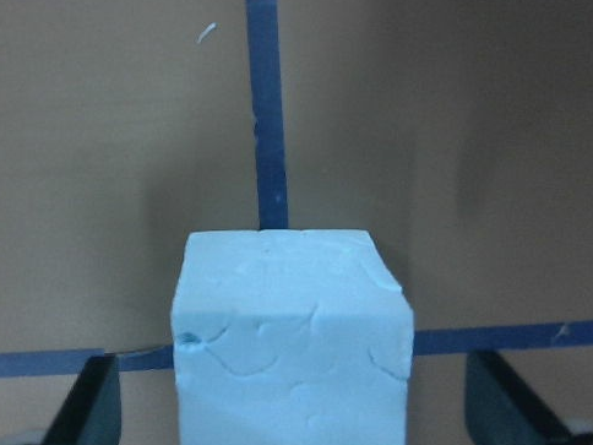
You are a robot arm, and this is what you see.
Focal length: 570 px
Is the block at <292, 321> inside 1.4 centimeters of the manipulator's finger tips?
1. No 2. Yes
1
